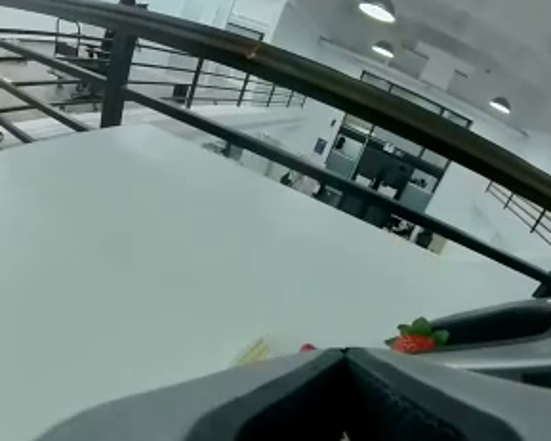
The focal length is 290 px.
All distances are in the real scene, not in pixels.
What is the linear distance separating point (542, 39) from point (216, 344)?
5.583 m

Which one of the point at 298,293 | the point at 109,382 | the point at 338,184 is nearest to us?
the point at 109,382

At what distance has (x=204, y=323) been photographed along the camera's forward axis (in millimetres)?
268

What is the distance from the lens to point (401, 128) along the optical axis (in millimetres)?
570

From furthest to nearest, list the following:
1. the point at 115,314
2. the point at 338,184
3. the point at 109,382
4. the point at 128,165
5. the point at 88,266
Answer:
the point at 338,184 > the point at 128,165 > the point at 88,266 > the point at 115,314 > the point at 109,382

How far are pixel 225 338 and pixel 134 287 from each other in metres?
0.105

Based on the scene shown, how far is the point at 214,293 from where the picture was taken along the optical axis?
1.002ft

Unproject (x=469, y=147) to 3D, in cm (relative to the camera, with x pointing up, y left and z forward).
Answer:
(16.1, -41.7, 52.1)

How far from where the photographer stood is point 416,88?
23.003 feet

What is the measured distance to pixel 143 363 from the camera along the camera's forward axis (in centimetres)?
21.8

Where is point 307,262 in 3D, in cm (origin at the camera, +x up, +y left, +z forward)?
(-5.9, -4.4, 40.0)

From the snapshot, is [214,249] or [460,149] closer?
[214,249]

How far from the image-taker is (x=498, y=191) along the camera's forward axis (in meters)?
6.384

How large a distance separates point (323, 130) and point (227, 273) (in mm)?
8708

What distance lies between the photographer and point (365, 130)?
8347 mm

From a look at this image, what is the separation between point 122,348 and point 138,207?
21.7cm

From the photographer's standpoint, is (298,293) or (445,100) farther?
(445,100)

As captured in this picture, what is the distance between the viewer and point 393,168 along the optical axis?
8353 millimetres

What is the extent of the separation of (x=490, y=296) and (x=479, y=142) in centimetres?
34.1

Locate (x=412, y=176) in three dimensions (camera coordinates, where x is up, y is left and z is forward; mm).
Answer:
(1399, -4262, 8247)

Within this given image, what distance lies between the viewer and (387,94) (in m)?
0.564

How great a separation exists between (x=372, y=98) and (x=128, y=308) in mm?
580
